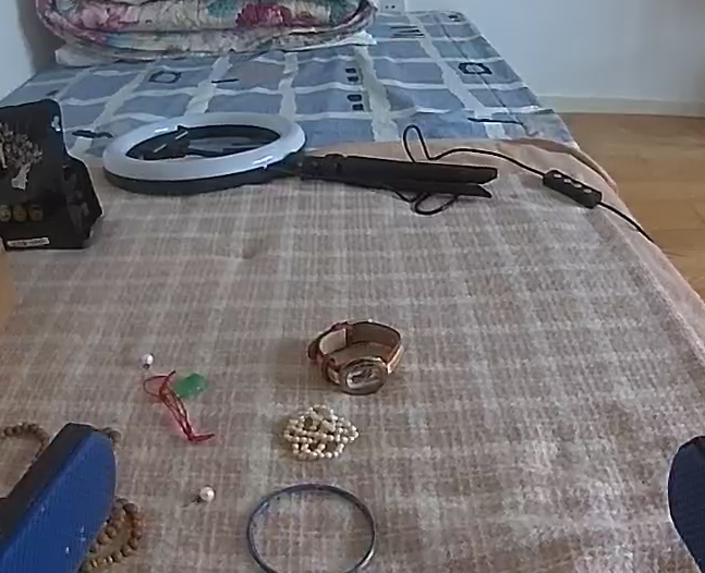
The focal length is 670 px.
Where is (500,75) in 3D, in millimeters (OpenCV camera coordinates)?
(274, -390, 1180)

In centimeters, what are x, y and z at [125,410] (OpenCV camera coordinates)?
(-15.5, 8.6, 43.5)

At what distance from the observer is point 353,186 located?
28.50 inches

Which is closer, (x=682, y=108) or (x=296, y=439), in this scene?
(x=296, y=439)

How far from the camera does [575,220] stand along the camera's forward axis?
2.130ft

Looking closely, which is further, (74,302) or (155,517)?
(74,302)

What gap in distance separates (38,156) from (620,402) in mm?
545

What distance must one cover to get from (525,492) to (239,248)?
359 mm

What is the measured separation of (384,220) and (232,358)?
0.244 metres

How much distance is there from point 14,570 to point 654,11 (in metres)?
2.123

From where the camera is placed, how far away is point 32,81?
128.6 cm

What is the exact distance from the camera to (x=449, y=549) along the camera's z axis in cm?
33.8

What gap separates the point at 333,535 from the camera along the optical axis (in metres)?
0.354

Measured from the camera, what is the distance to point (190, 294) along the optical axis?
1.814 feet

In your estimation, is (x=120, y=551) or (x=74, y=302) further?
(x=74, y=302)

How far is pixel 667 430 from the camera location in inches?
15.65

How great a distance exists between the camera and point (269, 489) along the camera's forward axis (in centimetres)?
38.2
